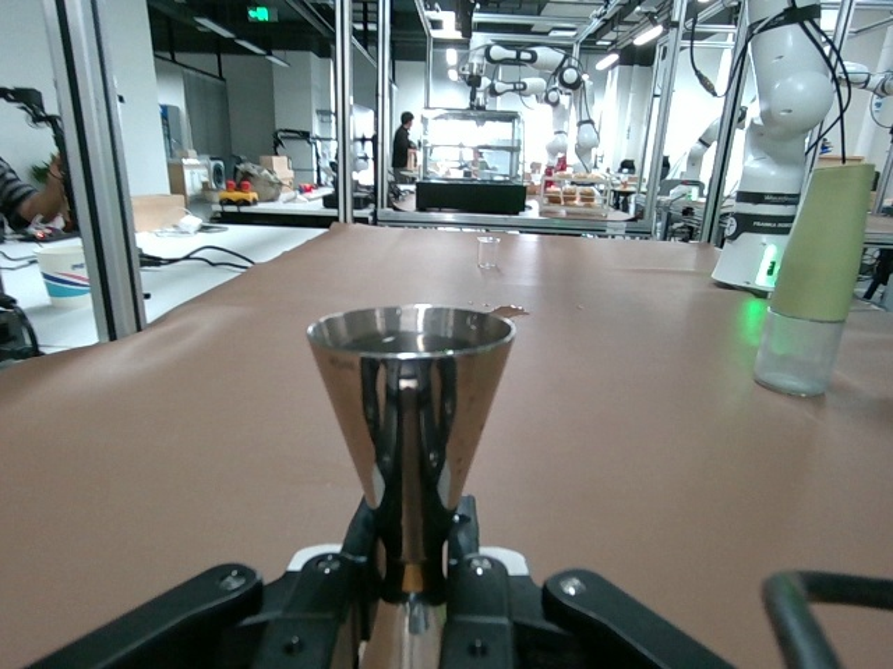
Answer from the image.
The bottle at 818,279 sits 542mm from the camera.
Of the jigger at 409,414 and the small cup at 489,254, the lower depth value goes to the jigger.
The longest visible dimension of the bottle at 818,279 is 239mm.
